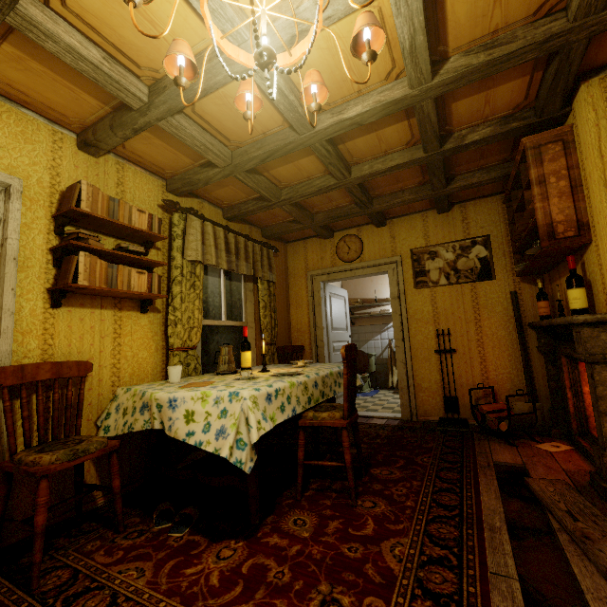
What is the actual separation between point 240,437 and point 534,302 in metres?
3.76

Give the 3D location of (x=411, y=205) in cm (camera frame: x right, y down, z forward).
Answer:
(148, -135, 417)

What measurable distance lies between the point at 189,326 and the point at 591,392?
3.39 metres

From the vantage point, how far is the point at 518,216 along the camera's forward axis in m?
3.29

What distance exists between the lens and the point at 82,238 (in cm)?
219

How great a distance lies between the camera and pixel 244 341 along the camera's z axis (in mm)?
3111

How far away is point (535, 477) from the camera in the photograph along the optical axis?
2.37 metres

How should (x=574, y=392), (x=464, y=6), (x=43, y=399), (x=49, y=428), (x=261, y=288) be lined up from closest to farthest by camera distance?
(x=464, y=6)
(x=43, y=399)
(x=49, y=428)
(x=574, y=392)
(x=261, y=288)

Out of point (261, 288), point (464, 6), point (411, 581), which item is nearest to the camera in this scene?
point (411, 581)

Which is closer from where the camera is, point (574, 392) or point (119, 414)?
point (119, 414)

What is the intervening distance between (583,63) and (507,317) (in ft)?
8.38

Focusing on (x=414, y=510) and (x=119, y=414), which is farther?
(x=119, y=414)

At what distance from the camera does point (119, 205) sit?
246 cm

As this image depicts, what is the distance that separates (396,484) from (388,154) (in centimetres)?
294

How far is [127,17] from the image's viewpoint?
163 centimetres

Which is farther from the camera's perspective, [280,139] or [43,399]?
[280,139]

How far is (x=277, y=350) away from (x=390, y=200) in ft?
8.42

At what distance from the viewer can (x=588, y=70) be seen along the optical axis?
2133mm

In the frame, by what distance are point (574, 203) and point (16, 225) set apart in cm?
399

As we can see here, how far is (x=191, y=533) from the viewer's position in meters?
1.89

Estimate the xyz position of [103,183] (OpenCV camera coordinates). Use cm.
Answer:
(-172, -103, 262)

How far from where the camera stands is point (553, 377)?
10.8 feet

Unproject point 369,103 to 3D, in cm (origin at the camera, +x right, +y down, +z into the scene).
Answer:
(48, -145, 220)
